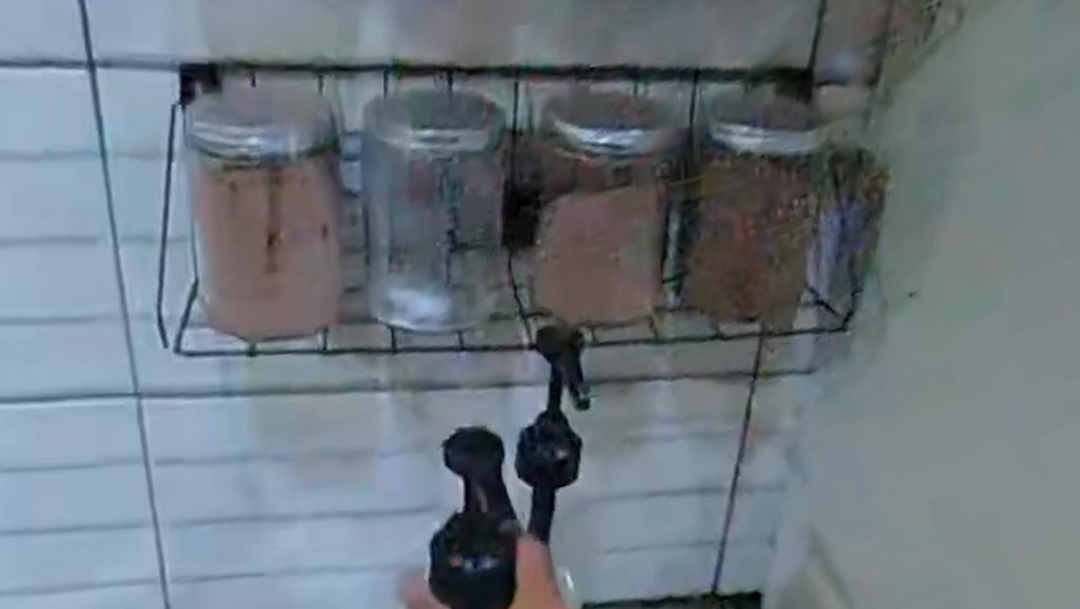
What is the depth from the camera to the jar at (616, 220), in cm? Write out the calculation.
Edge pixels: (615, 88), (586, 325)
True size parallel to the image plane ~ 16.4 cm
Apparent size = sqrt((615 - 586)**2 + (325 - 88)**2) = 239 px
Focal length ~ 990 px
Depth = focal length * true size / apparent size = 990 * 16.4 / 239 = 67.9 cm
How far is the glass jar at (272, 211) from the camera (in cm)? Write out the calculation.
Edge pixels: (259, 84), (280, 339)
True size parallel to the image plane ~ 16.2 cm
Apparent size = sqrt((280 - 259)**2 + (339 - 84)**2) = 256 px
Depth = focal length * true size / apparent size = 990 * 16.2 / 256 = 62.6 cm
